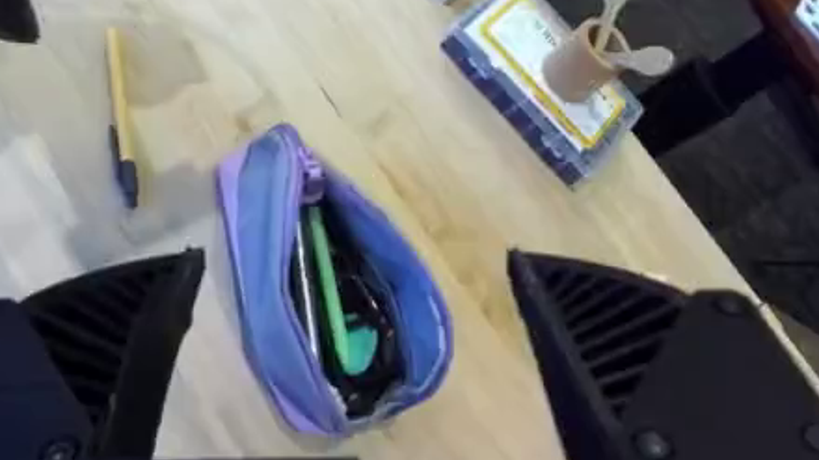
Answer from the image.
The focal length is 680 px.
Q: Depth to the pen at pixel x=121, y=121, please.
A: 19.3 inches from the camera.
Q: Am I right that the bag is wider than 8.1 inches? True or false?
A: false
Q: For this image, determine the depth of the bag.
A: Around 16.9 inches.
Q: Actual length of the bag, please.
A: Maybe 8.5 inches.
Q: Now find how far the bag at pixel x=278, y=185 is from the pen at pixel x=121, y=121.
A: 5.5 inches or so.
